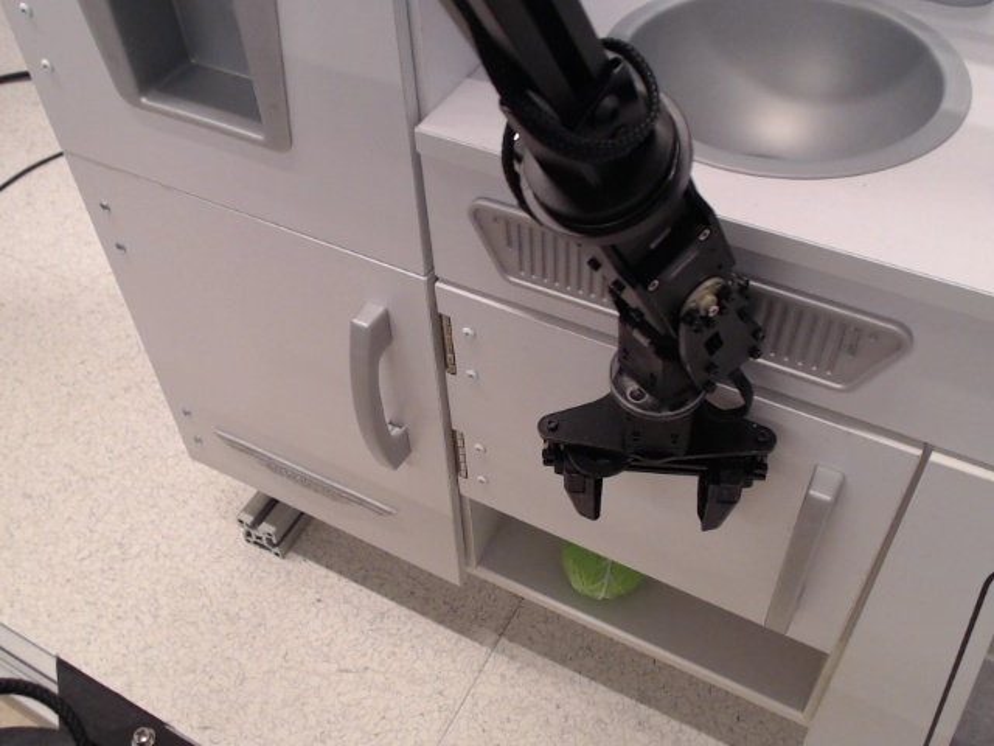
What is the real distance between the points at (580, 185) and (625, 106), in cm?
2.5
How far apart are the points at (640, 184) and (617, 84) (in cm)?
3.2
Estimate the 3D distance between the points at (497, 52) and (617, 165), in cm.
4.6
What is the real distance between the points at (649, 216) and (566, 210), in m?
0.022
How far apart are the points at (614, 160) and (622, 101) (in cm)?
1.6
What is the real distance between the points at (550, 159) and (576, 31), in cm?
4.0
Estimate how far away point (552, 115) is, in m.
0.220
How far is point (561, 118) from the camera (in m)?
0.218
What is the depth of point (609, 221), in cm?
24.7
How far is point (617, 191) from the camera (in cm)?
24.1
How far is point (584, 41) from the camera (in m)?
0.207
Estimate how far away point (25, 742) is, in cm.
25.5
